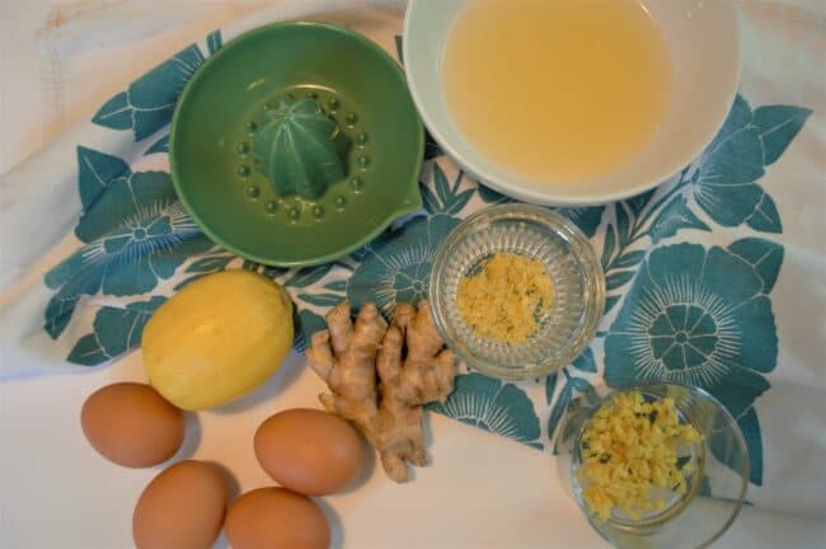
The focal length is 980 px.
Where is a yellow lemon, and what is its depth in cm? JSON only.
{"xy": [217, 338], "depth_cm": 48.7}
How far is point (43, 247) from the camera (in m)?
0.534
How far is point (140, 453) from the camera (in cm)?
49.7
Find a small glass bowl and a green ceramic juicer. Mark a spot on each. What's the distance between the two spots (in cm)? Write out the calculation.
Small glass bowl: pixel (561, 270), depth ≈ 52.5 cm
Green ceramic juicer: pixel (297, 145), depth ≈ 51.3 cm
Offset in the image plane ≈ 15.3 cm
Depth offset = 52.5 - 51.3 = 1.2 cm
Total distance = sqrt(offset in the image plane^2 + depth offset^2) = sqrt(15.3^2 + 1.2^2) = 15.3 cm
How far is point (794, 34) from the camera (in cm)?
52.1
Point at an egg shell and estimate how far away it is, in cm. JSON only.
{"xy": [309, 451], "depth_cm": 48.9}
